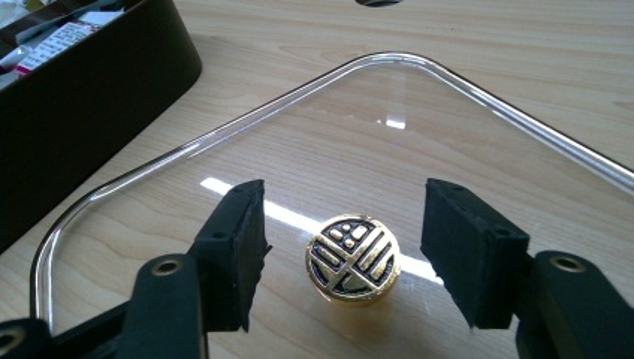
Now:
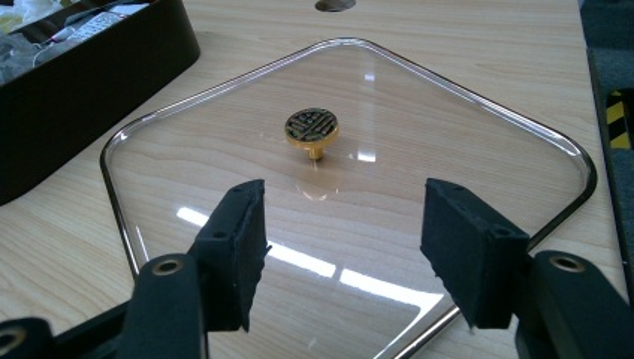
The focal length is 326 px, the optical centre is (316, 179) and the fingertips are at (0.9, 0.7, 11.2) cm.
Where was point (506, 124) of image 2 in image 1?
out of view
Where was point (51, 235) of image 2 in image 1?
out of view
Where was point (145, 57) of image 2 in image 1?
[119, 89]
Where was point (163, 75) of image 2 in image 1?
[148, 109]
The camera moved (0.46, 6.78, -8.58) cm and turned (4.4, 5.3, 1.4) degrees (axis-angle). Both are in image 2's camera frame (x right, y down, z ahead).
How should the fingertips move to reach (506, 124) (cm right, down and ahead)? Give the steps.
Match in image 1: out of view, so can't triangulate
Depth by eye ≈ 22.3 cm
Right of the camera = (x - centre x) · depth / focal length = (506 - 316) · 22.3 / 326 = 13.0 cm
Down from the camera = (y - centre y) · depth / focal length = (124 - 179) · 22.3 / 326 = -3.8 cm
From the fingertips = (right, down, depth) - fingertips = (13.0, -3.8, 22.3) - (0.9, 0.7, 11.2) = (12.1, -4.5, 11.1) cm
Between the fingers? no
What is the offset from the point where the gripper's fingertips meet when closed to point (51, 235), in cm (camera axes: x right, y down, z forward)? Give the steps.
Match in image 1: out of view, so can't triangulate
Depth by eye ≈ 20.0 cm
Right of the camera ≈ -16.4 cm
Down from the camera ≈ 3.5 cm
From the fingertips = (right, down, depth) - fingertips = (-16.4, 3.5, 20.0) - (0.9, 0.7, 11.2) = (-17.3, 2.8, 8.8) cm
Between the fingers? no
